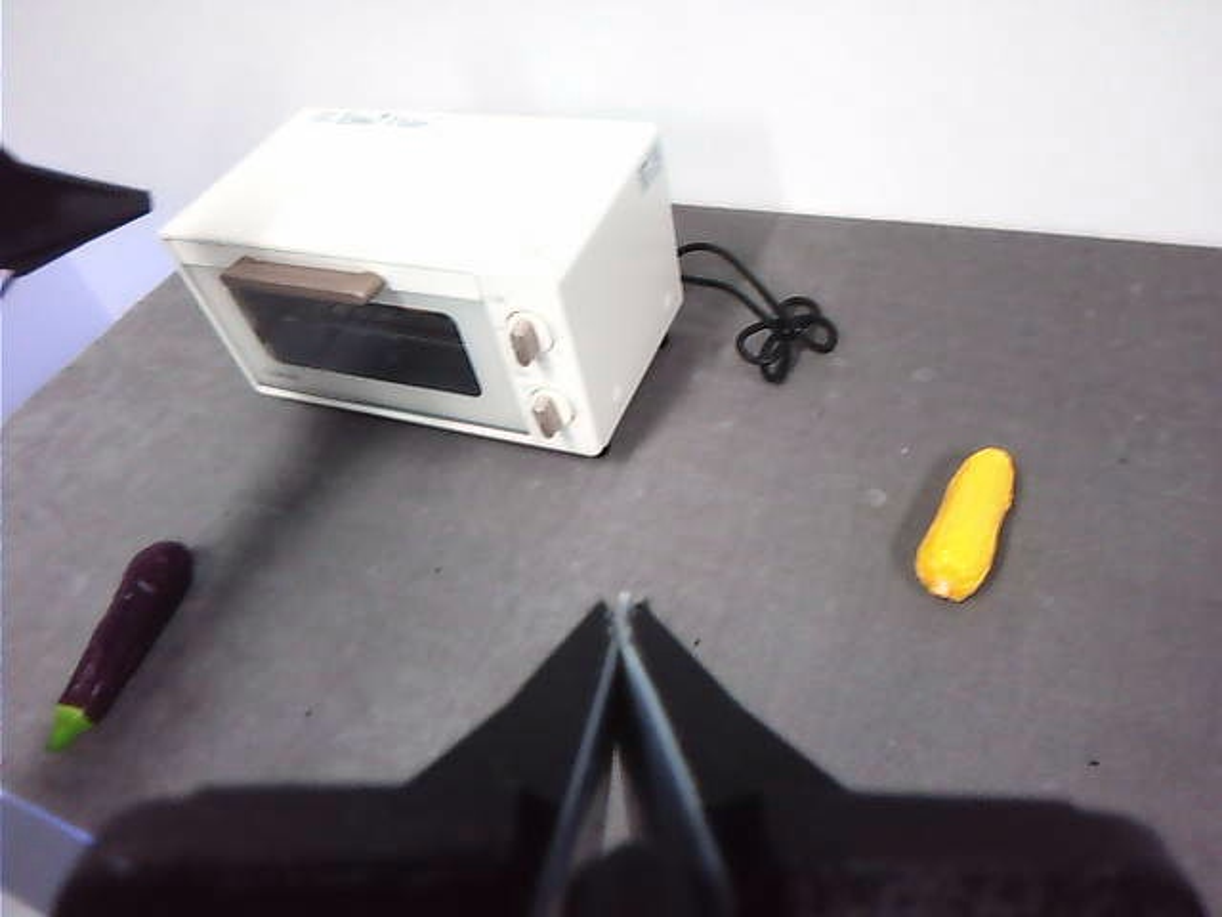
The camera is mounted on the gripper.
The physical length of the oven comes to roughly 16.8 inches.
The breadth of the oven is about 10.5 inches.
In this image, the depth of the dark grey table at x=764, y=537 is roughly 25.8 inches.
